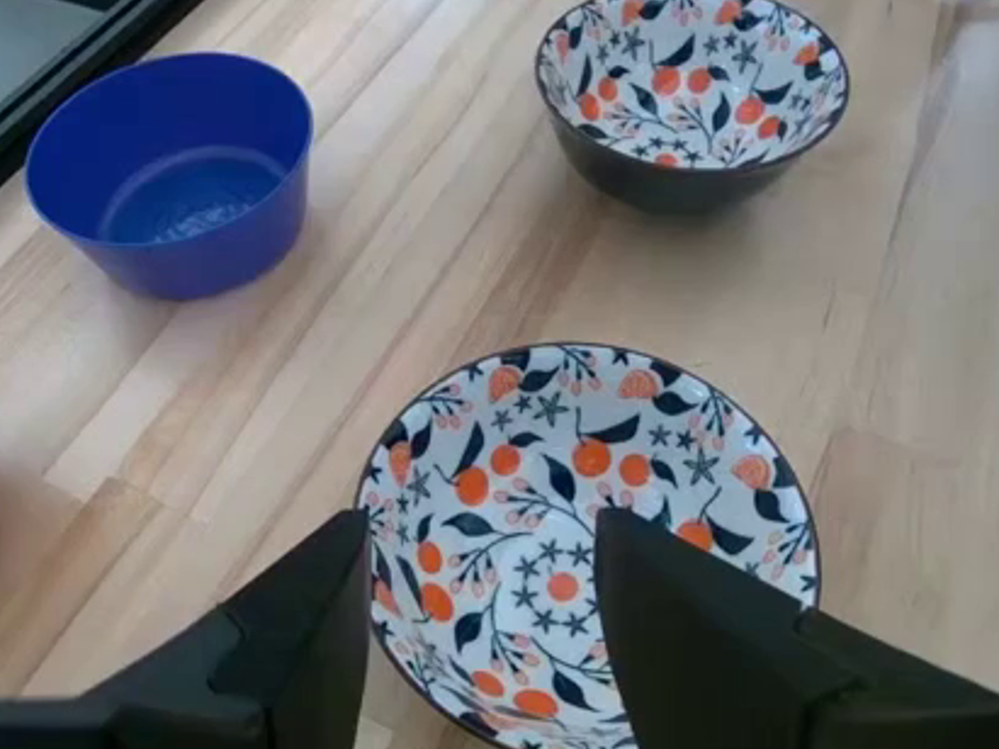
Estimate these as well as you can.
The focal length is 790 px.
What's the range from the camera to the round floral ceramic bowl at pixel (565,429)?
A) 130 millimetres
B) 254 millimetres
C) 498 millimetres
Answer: B) 254 millimetres
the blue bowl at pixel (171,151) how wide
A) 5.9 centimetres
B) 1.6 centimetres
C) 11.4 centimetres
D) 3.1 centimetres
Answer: C) 11.4 centimetres
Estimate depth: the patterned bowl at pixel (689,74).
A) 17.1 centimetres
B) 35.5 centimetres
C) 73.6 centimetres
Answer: B) 35.5 centimetres
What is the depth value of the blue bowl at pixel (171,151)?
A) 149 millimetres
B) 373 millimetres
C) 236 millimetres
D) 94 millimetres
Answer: B) 373 millimetres
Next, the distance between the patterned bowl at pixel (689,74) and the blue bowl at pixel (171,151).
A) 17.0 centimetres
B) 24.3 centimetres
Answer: B) 24.3 centimetres
